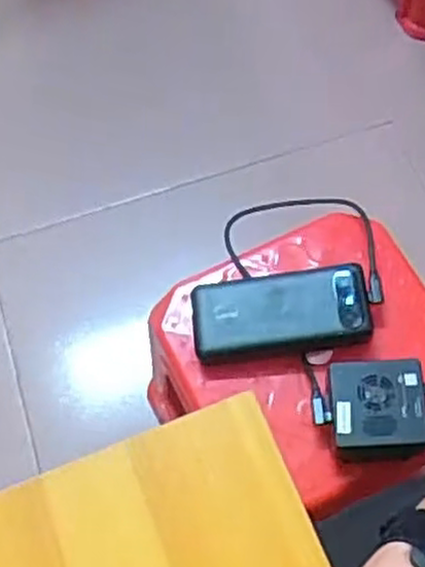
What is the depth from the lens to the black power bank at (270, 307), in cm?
68.6
